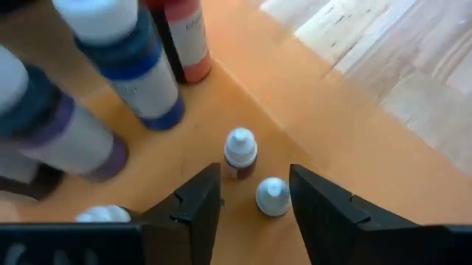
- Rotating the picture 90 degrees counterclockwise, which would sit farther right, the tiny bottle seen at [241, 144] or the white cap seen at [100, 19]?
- The tiny bottle
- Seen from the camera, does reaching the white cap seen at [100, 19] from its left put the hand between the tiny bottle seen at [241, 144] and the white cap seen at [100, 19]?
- No
